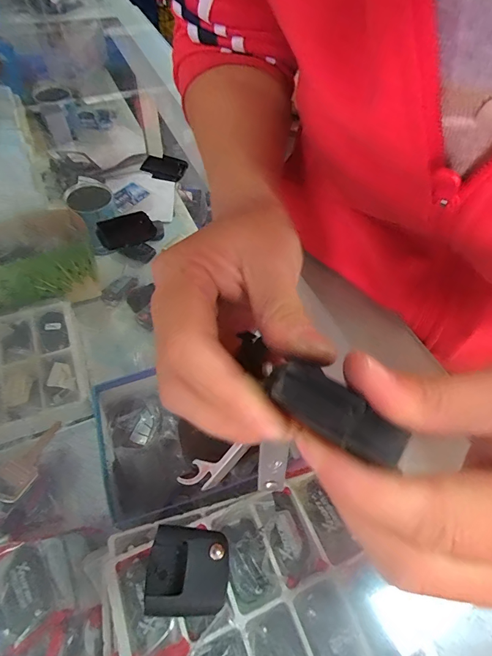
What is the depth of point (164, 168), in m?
0.36
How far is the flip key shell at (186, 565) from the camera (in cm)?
16.9
